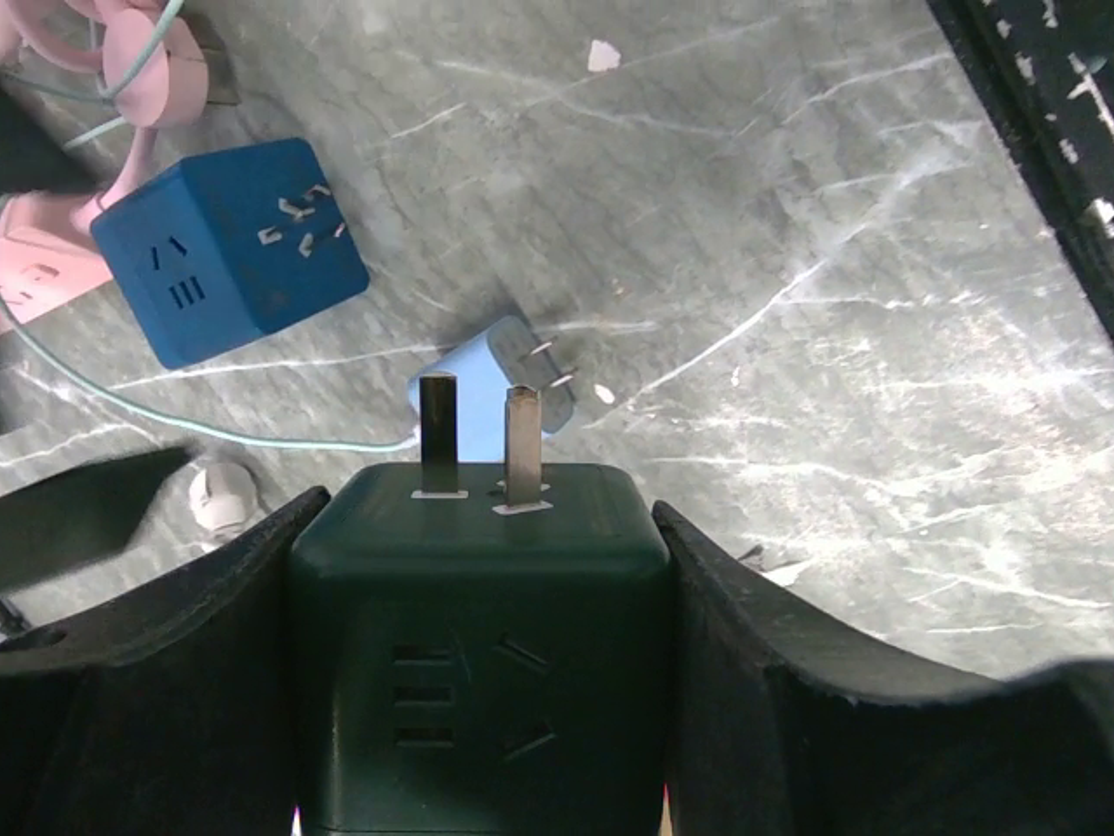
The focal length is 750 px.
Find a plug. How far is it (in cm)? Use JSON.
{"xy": [483, 593], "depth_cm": 10.4}
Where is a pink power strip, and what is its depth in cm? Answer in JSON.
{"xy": [47, 262], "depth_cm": 32.1}
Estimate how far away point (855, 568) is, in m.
0.247
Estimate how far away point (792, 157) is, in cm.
20.4
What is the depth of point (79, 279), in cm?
34.1
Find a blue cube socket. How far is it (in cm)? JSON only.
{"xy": [227, 248], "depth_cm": 23.7}
